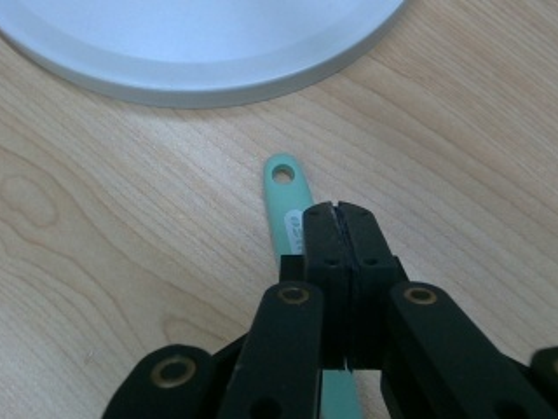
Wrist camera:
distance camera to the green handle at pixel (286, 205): 136mm
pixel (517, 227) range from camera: 139mm
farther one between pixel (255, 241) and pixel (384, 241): pixel (255, 241)
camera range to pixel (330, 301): 77mm
